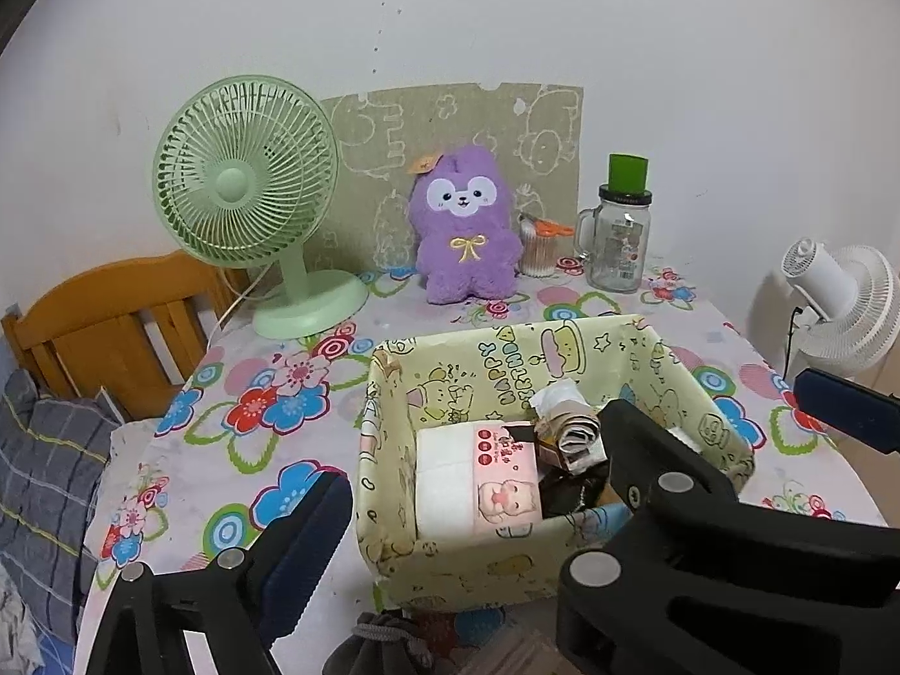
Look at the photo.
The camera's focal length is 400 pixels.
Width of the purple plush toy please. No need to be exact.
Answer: 12 centimetres
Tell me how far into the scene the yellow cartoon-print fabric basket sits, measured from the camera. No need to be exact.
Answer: 28 centimetres
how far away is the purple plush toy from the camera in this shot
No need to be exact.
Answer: 47 centimetres
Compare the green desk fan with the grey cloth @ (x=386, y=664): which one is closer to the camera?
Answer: The grey cloth
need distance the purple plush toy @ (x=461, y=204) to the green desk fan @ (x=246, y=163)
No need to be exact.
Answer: 27 centimetres
